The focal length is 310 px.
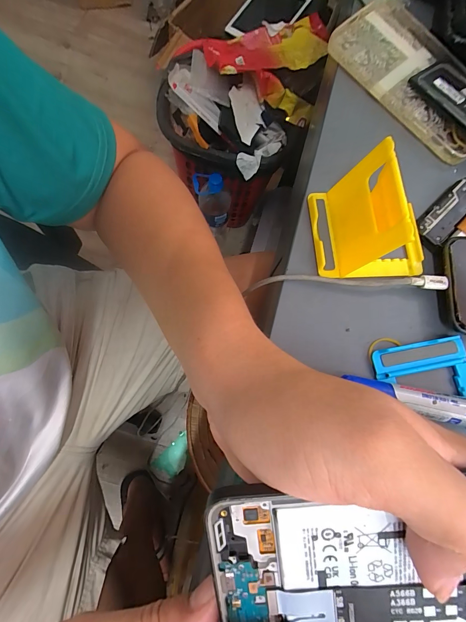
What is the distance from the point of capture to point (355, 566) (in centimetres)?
11.3

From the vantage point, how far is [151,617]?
126mm

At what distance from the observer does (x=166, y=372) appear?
43.8 centimetres

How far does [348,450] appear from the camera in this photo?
0.307 ft

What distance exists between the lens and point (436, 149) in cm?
27.0

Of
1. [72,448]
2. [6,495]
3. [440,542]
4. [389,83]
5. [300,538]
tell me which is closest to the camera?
[440,542]

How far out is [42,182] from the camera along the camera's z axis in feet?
0.716

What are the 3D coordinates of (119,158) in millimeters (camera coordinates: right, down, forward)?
(-97, -128, 264)

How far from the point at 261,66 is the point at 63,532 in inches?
35.28

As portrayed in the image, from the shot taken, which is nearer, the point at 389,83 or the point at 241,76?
the point at 389,83

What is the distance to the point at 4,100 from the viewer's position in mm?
185

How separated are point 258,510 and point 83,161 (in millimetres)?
257

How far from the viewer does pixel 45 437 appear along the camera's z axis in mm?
335

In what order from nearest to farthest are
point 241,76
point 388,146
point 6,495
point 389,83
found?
point 388,146, point 389,83, point 6,495, point 241,76

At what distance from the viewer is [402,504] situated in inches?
3.54

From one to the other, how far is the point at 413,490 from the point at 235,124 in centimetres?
70.6

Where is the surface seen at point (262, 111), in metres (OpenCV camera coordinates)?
(0.066, -0.447, 0.707)

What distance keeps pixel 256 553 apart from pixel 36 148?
0.259m

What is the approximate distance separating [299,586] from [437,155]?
0.320 meters

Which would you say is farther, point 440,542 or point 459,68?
point 459,68

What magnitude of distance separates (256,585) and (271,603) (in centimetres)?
1.0

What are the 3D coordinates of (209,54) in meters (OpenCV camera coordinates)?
(-0.055, -0.591, 0.731)

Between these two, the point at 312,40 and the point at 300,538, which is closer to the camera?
the point at 300,538
